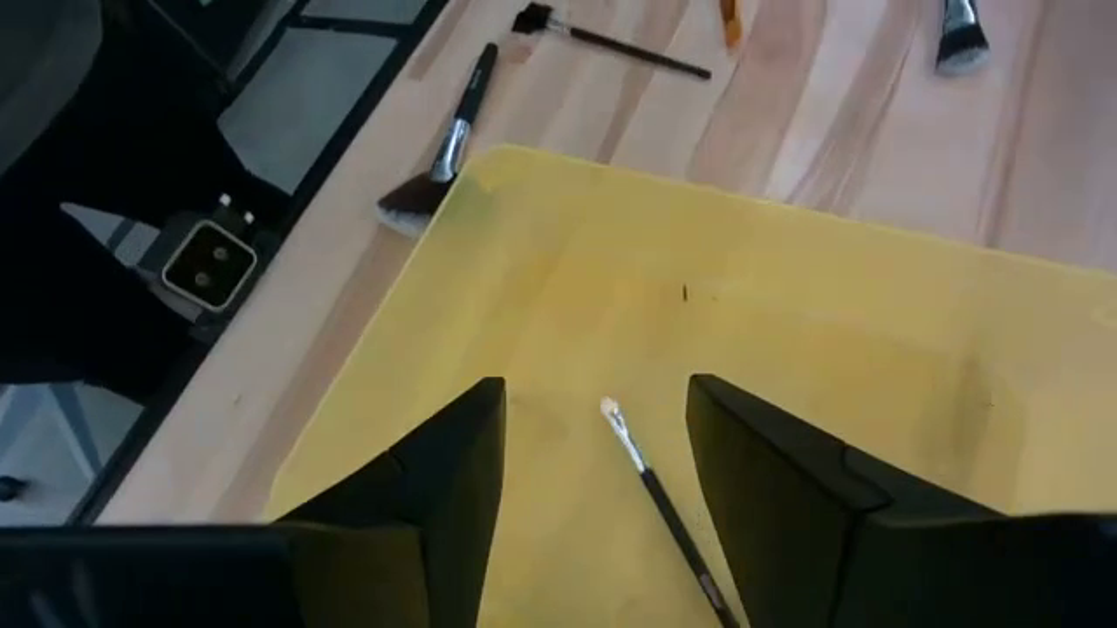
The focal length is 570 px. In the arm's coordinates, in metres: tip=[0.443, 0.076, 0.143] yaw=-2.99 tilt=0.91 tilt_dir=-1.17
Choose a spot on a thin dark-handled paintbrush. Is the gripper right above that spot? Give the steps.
Thin dark-handled paintbrush: at (409, 203)
Spot straight below the gripper: (692, 523)
Gap right in the image ~ -0.140 m
Gap up in the image ~ 0.180 m
Image right, in the arm's axes = (cos(yaw), sin(yaw)) = (cos(-2.99), sin(-2.99)) = (-0.989, -0.151)
Image up, in the arm's axes = (-sin(yaw), cos(yaw)) = (0.151, -0.989)
Move = gap right * image right + gap up * image up = -0.140 * (-0.989, -0.151) + 0.180 * (0.151, -0.989) = (0.166, -0.157) m
Goal = tip + move = (0.443, 0.076) + (0.166, -0.157) = (0.609, -0.081) m
Distance to move = sqrt(0.166**2 + (-0.157)**2) = 0.228 m
Lined up (within 0.02 m)? 0.228 >= 0.02, so no
